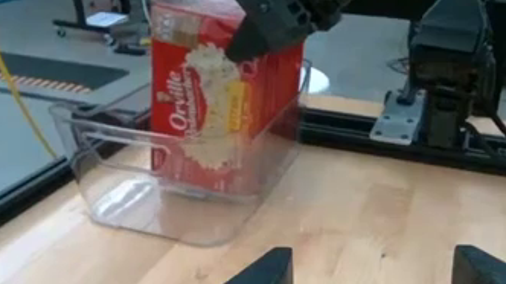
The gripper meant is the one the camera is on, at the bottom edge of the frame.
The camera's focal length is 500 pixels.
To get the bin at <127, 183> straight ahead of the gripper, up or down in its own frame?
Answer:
down
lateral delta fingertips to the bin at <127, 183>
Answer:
left 7.9 inches
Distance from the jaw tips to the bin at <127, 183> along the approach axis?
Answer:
13.3 inches
